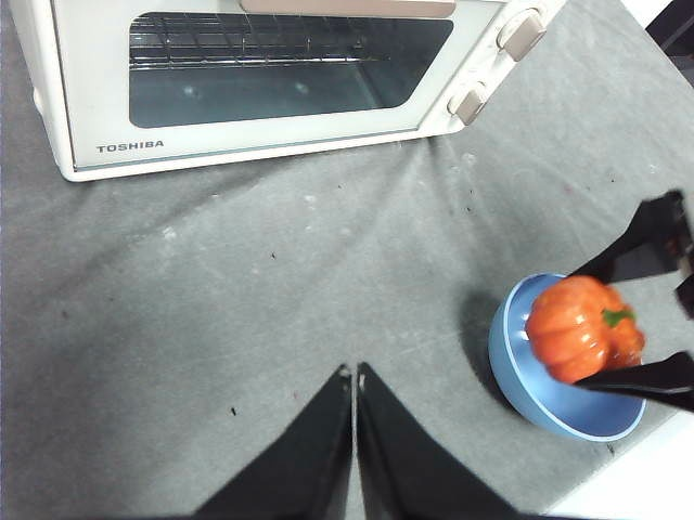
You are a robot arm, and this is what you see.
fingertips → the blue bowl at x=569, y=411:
0.347m
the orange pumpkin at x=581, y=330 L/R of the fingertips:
right
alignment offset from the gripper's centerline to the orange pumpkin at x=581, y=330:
right by 0.154m and down by 0.093m
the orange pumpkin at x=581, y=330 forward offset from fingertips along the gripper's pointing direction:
0.195m
